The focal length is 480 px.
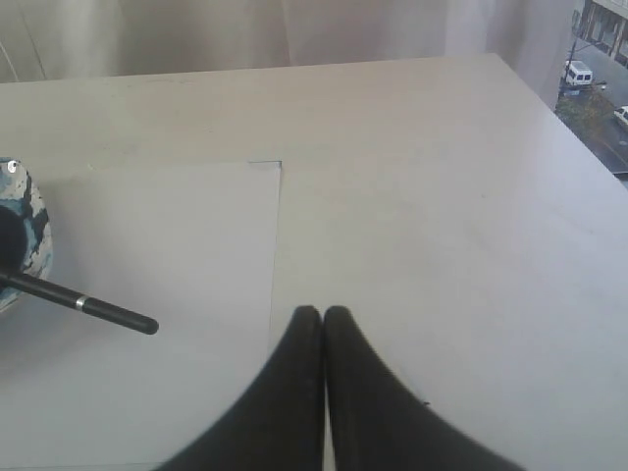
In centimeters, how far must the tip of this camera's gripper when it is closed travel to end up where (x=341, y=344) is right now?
2.6

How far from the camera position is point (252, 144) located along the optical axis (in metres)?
0.53

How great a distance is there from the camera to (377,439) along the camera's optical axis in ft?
0.21

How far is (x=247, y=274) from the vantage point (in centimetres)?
36.2

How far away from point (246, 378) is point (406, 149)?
29.8 cm

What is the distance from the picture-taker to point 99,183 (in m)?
0.48

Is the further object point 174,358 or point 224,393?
point 174,358

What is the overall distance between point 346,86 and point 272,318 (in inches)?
15.68

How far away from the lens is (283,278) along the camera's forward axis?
358 millimetres

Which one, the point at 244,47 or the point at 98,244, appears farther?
the point at 244,47

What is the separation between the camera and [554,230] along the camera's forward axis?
385mm

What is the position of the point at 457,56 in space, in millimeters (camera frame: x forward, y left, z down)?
(707, -210, -230)

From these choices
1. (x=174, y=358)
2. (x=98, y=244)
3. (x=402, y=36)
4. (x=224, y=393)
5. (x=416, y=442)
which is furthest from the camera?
(x=402, y=36)

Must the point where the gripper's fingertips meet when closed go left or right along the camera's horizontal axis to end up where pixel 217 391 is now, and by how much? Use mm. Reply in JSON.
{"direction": "left", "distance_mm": 58}

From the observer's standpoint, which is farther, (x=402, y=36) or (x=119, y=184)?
(x=402, y=36)

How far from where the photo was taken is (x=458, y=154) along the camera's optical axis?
486 mm

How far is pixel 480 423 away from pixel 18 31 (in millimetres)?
851

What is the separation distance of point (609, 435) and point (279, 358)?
24.4 cm

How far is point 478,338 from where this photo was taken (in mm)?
307

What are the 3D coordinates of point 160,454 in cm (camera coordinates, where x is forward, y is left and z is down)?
(25.7, 8.1, 12.6)

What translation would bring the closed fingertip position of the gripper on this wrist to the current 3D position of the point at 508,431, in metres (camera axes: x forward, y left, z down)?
(0.138, -0.102, 0.081)

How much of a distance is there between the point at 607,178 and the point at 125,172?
458 mm

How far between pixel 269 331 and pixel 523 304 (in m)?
0.17

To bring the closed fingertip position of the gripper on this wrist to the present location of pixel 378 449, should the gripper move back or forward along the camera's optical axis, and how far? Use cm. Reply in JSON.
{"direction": "back", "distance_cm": 5.7}

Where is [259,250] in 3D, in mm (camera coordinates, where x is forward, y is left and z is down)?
(383, 43, 28)

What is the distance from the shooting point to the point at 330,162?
487 millimetres

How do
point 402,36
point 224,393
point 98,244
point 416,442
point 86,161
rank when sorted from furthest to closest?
point 402,36 → point 86,161 → point 98,244 → point 224,393 → point 416,442
